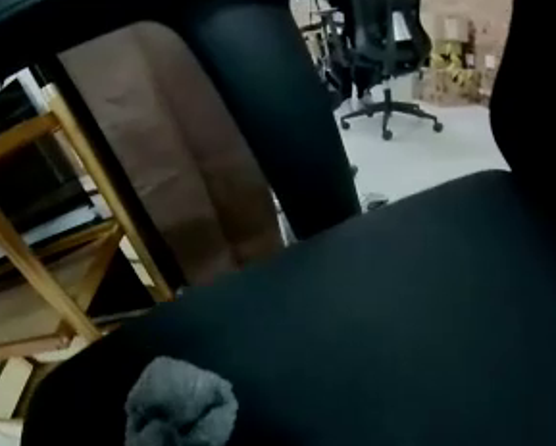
The real-world distance between the cloth @ [179, 398] and the spot at pixel [97, 252] is approximately 41 centimeters.
In the comparison between the spot at pixel [191, 164] and the spot at pixel [62, 295], the closer to the camera is the spot at pixel [62, 295].
The spot at pixel [158, 235] is farther from the camera than the cloth @ [179, 398] by 47 centimeters.
When the spot at pixel [31, 233] and the spot at pixel [95, 152] are compared by distance to the camera, the closer is the spot at pixel [95, 152].
The distance between the lens and the spot at pixel [97, 252] is 41 centimeters.
The range from the camera to the spot at pixel [281, 239] is 66 centimeters.
